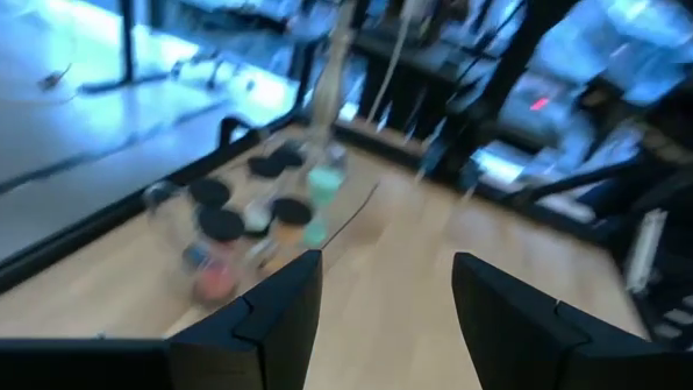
the depth at the spot at (569, 276)?

63.2 cm.

The spot at (500, 352) further away than the spot at (654, 273)?

No.

So is the spot at (498, 246) further from the camera than 100 cm, would you say?

No.

What distance separates the spot at (449, 164) from the spot at (88, 37)?

376.5 cm.

Depth reading at the spot at (88, 37)?

330.7 cm.

